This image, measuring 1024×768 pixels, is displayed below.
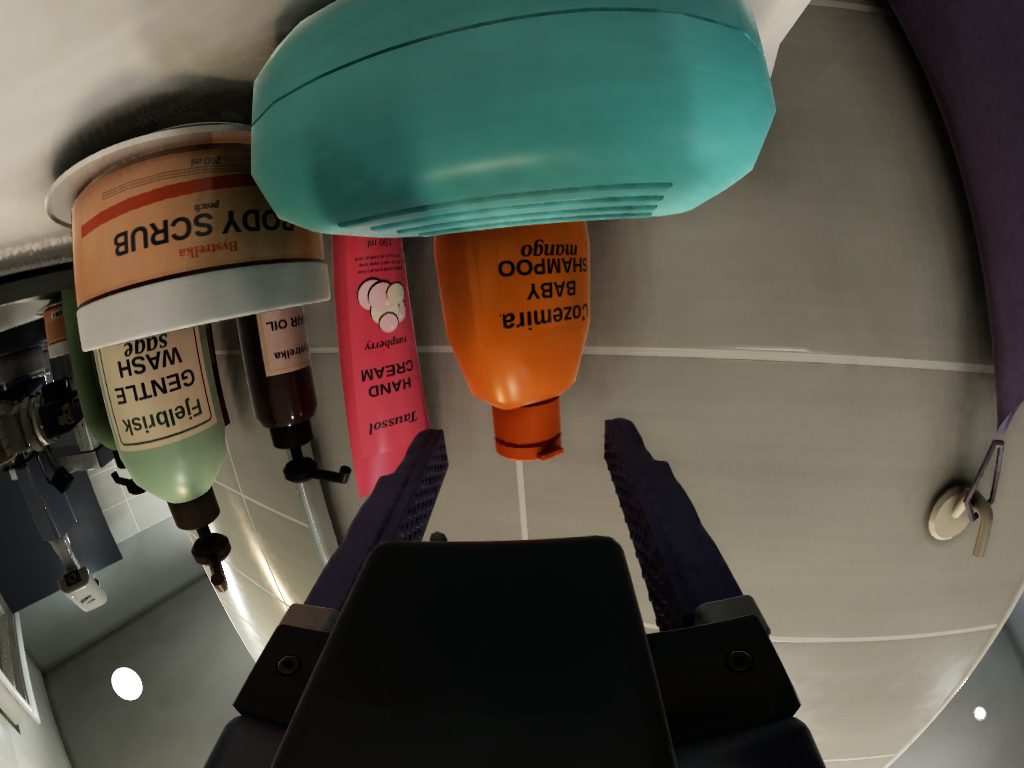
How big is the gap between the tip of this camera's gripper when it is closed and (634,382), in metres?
0.090

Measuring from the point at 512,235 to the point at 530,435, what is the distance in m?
0.082

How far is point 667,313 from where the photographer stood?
0.209 m

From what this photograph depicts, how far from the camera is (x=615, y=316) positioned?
0.728ft

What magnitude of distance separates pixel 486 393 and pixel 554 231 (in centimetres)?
6.9

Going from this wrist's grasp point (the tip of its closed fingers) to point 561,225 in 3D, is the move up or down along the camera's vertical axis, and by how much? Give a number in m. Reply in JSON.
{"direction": "up", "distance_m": 0.085}

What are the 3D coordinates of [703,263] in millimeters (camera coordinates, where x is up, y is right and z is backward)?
(61, 97, -194)

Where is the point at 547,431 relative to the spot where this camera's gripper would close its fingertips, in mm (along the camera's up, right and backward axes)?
(3, 10, -14)

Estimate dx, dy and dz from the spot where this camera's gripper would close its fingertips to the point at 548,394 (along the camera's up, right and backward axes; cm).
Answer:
(1.9, 1.0, -1.0)

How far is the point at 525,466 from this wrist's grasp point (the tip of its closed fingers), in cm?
10.9

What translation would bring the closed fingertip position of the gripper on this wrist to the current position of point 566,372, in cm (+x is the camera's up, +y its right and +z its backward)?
(2.8, 1.8, -1.1)

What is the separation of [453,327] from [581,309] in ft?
0.174

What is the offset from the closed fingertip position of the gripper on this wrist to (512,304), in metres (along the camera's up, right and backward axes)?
(0.053, -0.005, 0.014)

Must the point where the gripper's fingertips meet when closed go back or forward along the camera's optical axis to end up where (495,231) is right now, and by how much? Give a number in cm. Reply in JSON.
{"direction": "back", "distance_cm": 2.2}

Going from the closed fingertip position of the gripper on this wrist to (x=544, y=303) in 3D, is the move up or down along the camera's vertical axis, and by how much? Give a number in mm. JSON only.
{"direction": "up", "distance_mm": 54}

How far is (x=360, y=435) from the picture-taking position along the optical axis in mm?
244

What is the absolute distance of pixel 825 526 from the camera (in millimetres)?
194

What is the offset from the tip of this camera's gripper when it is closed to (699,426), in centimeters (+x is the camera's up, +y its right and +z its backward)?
(0.0, 9.8, -4.9)

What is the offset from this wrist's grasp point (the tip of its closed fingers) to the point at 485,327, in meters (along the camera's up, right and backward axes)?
(0.044, -0.015, 0.012)

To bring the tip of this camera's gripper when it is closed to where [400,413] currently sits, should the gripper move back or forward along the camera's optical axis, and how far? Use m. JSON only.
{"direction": "forward", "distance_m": 0.088}
